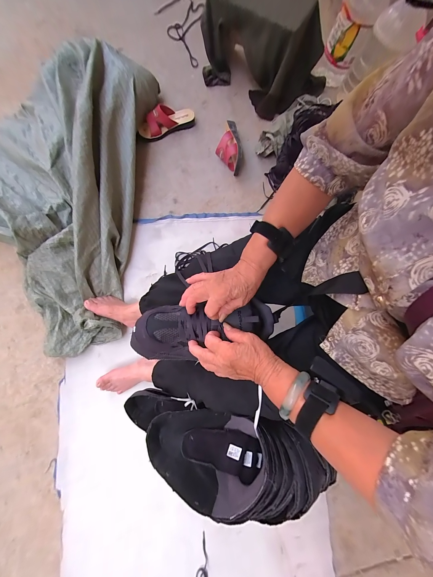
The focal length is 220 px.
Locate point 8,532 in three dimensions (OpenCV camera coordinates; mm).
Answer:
(-594, 696, 620)

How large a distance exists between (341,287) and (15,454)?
101.2 centimetres

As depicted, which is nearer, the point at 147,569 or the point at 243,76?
the point at 147,569

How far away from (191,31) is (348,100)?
1.418 meters

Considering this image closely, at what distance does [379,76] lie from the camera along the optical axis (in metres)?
0.231

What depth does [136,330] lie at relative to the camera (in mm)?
379

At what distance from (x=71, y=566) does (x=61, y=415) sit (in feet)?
1.305

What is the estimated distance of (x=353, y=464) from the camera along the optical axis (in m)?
0.213

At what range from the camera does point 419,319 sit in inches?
8.13

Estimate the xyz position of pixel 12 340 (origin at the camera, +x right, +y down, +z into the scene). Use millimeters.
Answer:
(-692, 178, 737)

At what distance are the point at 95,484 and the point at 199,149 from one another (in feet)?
4.063

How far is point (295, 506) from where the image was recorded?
0.397 meters

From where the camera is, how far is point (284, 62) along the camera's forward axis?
0.791 metres

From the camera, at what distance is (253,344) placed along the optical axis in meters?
0.317

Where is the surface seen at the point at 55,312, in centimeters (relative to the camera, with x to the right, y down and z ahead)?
(-53.9, 8.0, 72.7)

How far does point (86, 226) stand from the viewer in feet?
2.221

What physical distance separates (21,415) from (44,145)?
89.3 cm

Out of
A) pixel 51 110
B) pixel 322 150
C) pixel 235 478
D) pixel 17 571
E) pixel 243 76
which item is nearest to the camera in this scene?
pixel 322 150

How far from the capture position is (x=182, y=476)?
417 millimetres

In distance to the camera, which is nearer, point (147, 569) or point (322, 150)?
point (322, 150)

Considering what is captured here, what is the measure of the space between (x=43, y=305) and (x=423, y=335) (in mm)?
931

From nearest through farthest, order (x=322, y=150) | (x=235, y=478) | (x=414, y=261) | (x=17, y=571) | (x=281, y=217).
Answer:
1. (x=414, y=261)
2. (x=322, y=150)
3. (x=281, y=217)
4. (x=235, y=478)
5. (x=17, y=571)

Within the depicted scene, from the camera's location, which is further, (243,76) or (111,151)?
(243,76)
